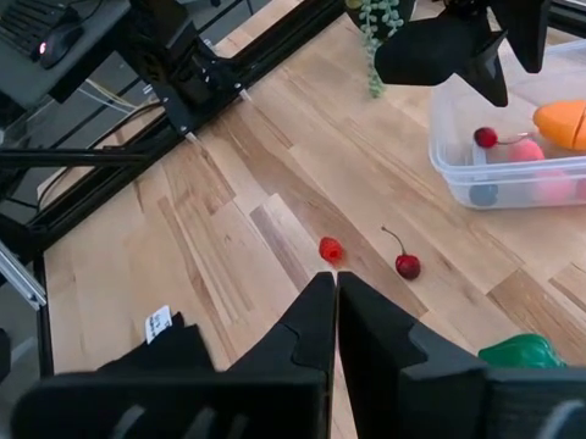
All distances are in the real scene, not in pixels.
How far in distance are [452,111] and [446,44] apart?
116 millimetres

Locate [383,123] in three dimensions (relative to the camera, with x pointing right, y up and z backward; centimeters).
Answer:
(11.0, 11.5, -47.5)

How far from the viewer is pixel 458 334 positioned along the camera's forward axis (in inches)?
12.77

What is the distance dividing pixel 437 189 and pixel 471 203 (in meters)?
0.046

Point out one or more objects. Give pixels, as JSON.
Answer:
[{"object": "clear tupperware", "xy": [549, 116]}]

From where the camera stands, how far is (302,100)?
0.560 meters

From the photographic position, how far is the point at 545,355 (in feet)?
0.848

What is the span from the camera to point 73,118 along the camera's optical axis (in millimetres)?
2613

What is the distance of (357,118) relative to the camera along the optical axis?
0.498 meters

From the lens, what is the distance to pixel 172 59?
1.785 feet

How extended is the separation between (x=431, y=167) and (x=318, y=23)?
1.144 ft

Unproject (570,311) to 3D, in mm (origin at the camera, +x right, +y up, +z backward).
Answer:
(214, -71, -299)

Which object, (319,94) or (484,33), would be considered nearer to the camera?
(484,33)

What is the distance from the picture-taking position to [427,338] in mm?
67

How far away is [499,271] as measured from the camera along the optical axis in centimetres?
33.5

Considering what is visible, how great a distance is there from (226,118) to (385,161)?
0.281 m

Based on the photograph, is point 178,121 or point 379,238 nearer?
point 379,238
